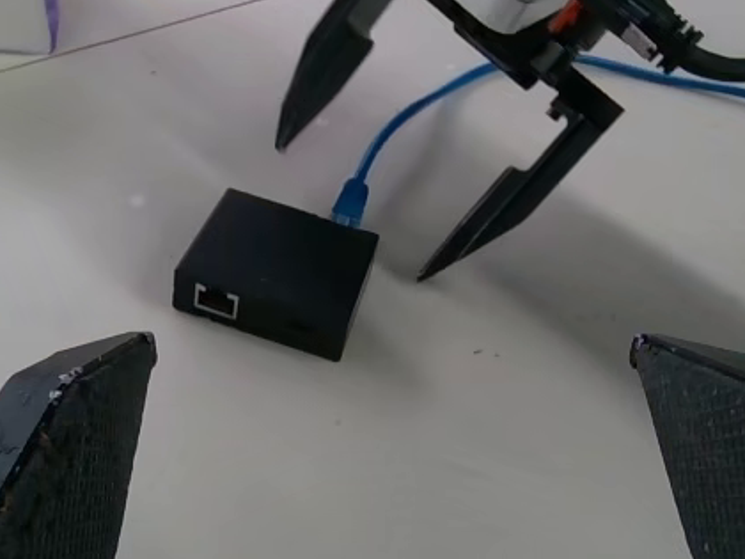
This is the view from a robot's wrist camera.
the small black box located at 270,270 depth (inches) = 8.0
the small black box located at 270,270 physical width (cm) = 5.1
